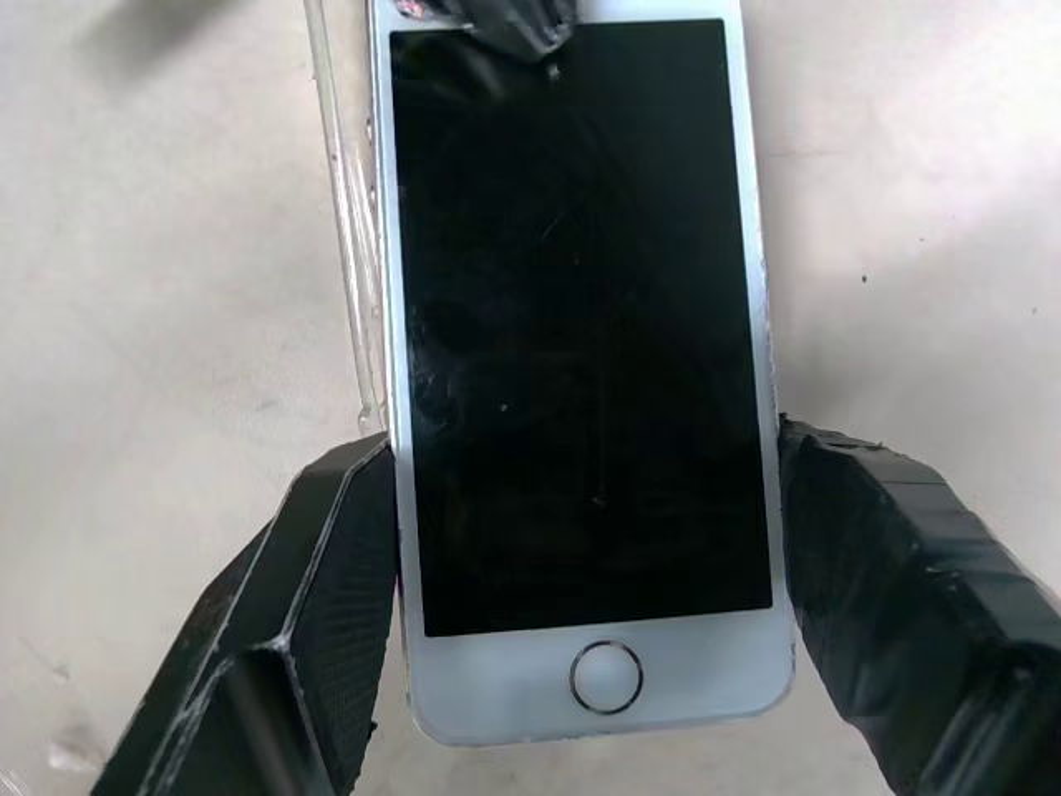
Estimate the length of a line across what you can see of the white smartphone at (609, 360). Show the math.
Real size ~ 5.3 cm
Edge pixels: (388, 375), (770, 350)
Size in the image = sqrt((770 - 388)**2 + (375 - 350)**2) = 383 px
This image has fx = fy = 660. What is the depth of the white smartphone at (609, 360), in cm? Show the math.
Distance = focal length * real size / size in the image = 660 * 5.3 / 383 = 9.1 cm
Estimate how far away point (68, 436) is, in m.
0.11
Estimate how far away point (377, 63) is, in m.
0.09
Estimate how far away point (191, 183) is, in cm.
11.2
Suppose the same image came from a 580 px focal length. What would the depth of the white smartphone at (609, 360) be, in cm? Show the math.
Distance = focal length * real size / size in the image = 580 * 5.3 / 383 = 8.0 cm
